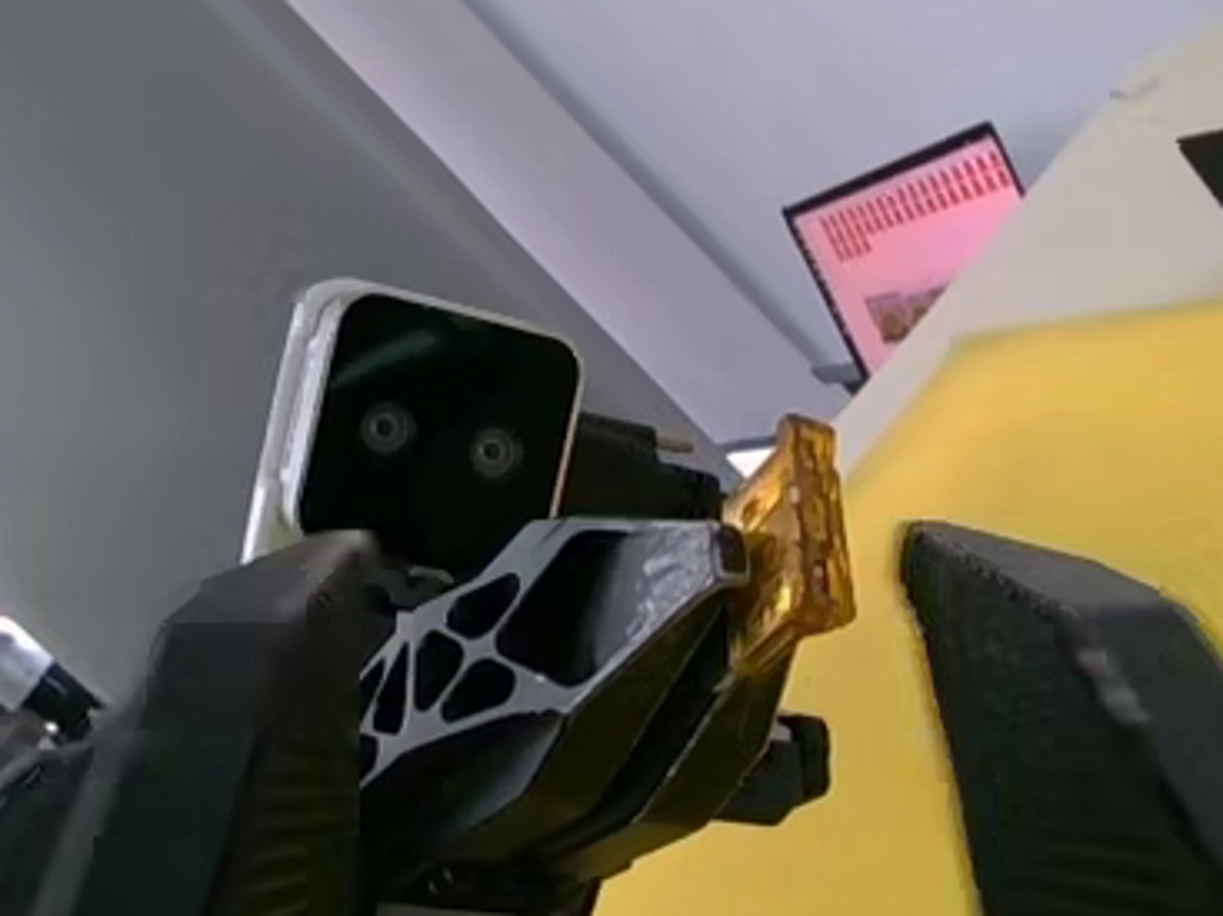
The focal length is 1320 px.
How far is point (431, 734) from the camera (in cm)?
13.0
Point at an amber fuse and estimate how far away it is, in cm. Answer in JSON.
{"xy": [794, 541], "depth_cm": 10.3}
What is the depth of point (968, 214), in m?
1.04
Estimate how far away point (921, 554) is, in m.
0.10
